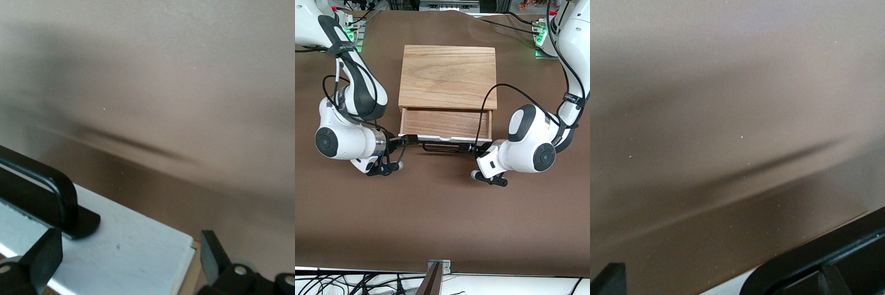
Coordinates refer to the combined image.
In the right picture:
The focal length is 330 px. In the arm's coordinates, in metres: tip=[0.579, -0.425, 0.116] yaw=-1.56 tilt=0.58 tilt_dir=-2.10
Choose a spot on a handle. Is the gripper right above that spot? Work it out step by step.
Handle: at (868, 236)
Going straight down, the gripper lands at: (656, 177)
Error right in the image ~ 0.073 m
Error up in the image ~ 0.011 m, ignoring height (the point only appears below the landing spot because of the viewpoint)
Image right, in the arm's axes = (cos(yaw), sin(yaw)) = (cos(-1.56), sin(-1.56)) = (0.011, -1.000)
Image up, in the arm's axes = (-sin(yaw), cos(yaw)) = (1.000, 0.011)
Move = error right * image right + error up * image up = 0.073 * (0.011, -1.000) + 0.011 * (1.000, 0.011) = (0.012, -0.073) m
Goal = tip + move = (0.579, -0.425) + (0.012, -0.073) = (0.591, -0.498) m
Distance to move = sqrt(0.012**2 + (-0.073)**2) = 0.074 m
Lined up (within 0.02 m)? 0.074 >= 0.02, so no
